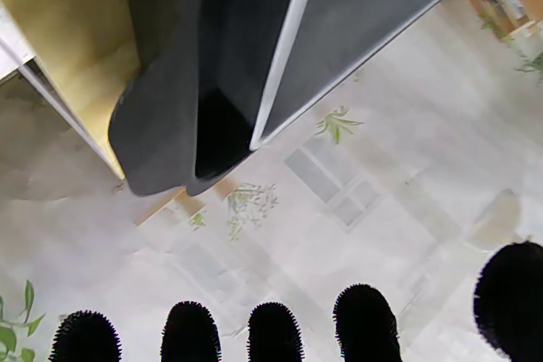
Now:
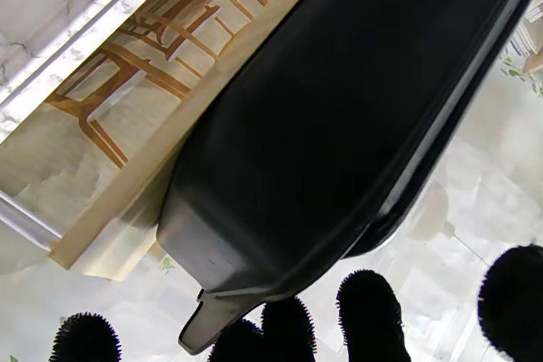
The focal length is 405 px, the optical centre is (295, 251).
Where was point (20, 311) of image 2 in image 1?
[46, 238]
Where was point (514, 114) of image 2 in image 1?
out of view
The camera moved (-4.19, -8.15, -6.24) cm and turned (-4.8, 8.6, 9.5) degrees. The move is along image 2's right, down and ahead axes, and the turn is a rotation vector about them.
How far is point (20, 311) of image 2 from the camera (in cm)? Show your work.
Same point in image 1: (46, 238)
Lens distortion: small
Without the rotation = (46, 238) rotated by (4.8, -8.6, -9.5) degrees = (-49, 252)
Disparity in x = -49 - 20 = -69 px
Pixels from centre = -49 - 295 = -344 px
Depth = (focal length * move right - pixels from centre * move ahead) / disparity = (405 * (-4.19) - (-344) * (-6.24)) / (-69) = (-1696.95 - 2146.56) / (-69) = -3843.51 / (-69) = 55.7 cm
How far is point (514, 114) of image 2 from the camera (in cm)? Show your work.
Same point in image 1: out of view, so can't triangulate
Estimated depth ~ 95.6 cm
